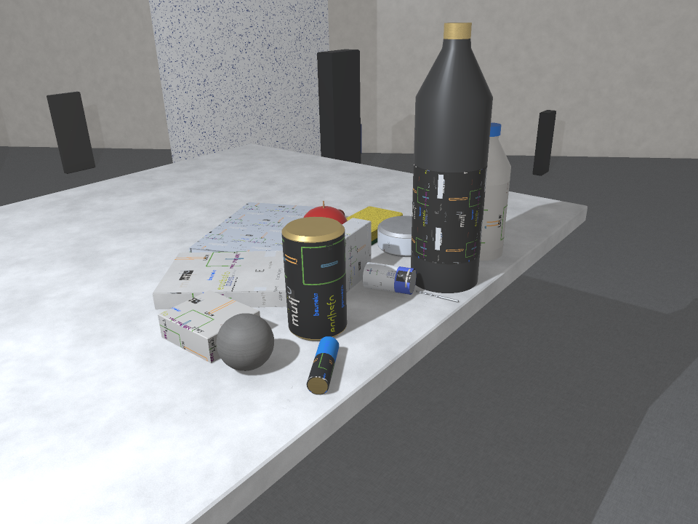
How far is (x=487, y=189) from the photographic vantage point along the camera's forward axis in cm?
75.9

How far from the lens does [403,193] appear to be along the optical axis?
109.2cm

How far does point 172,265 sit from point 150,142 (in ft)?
12.61

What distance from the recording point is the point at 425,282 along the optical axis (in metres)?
0.72

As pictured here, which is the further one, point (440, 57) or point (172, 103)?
point (172, 103)

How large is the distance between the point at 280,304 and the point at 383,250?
20.5 centimetres

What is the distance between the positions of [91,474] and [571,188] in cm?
317.8

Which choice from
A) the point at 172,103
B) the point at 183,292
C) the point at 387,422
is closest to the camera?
the point at 183,292

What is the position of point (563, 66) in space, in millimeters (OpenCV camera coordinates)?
(1371, -1246, 3640)

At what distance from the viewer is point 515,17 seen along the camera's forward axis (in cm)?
356.5

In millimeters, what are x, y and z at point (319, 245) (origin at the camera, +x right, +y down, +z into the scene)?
(-29, -16, 569)

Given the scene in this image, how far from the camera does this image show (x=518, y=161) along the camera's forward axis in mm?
3753

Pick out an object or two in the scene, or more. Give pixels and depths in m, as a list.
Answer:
- bottle [450, 167]: 0.648 m
- battery [323, 366]: 0.540 m

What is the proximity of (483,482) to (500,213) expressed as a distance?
2.435ft

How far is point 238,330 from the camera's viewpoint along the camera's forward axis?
54.3 cm

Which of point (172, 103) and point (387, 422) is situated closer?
point (387, 422)

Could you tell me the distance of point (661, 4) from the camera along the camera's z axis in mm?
3419

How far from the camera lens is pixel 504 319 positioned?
74.97 inches
